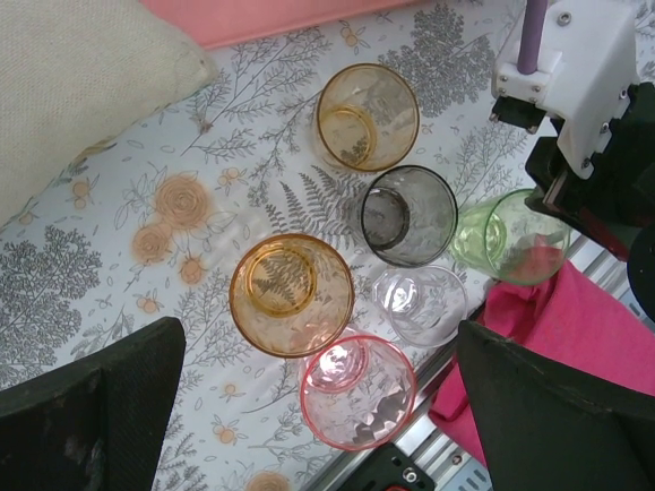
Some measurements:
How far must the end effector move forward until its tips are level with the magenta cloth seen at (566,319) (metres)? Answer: 0.130 metres
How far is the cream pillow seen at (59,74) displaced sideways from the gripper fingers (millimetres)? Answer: left by 143 millimetres
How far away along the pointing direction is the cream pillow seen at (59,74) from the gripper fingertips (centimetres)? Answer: 15.4 centimetres
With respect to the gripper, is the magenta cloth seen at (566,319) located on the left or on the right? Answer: right
